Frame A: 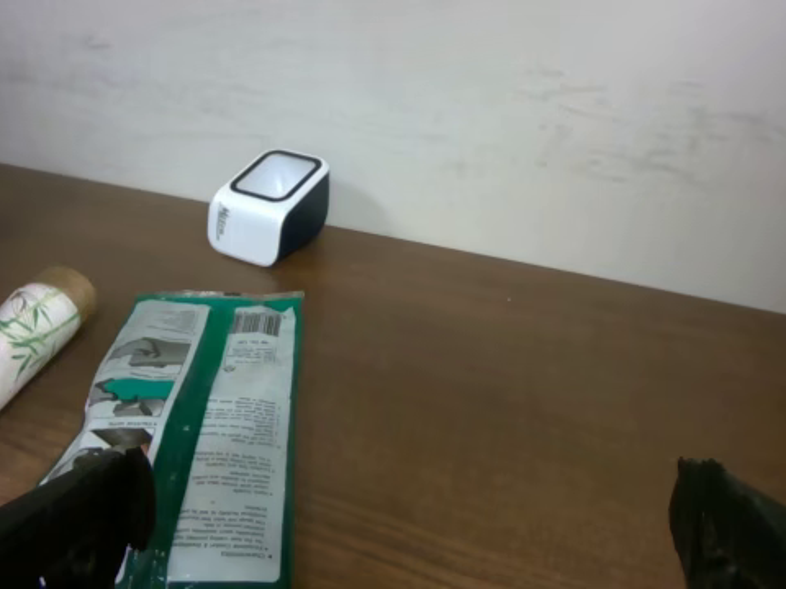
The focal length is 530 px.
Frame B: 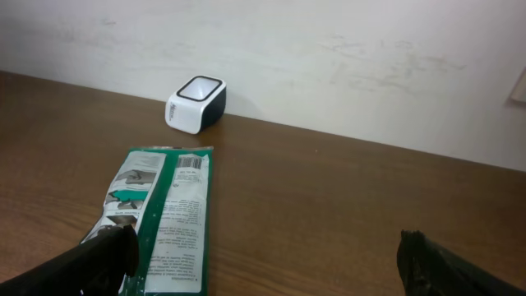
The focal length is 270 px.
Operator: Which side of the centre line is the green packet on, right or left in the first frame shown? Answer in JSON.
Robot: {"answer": "left"}
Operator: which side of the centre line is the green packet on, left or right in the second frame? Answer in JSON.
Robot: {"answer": "left"}
